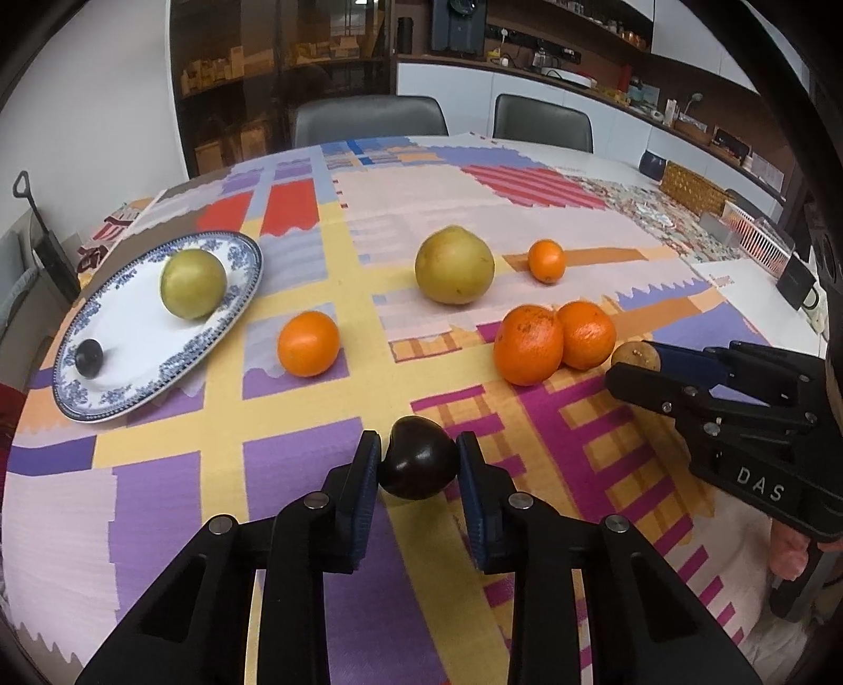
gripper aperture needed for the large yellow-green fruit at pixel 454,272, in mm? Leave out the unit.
49
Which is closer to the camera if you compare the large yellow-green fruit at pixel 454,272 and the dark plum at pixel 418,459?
dark plum
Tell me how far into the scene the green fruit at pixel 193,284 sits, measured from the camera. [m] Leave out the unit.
0.164
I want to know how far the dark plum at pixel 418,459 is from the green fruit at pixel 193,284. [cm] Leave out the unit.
17.2
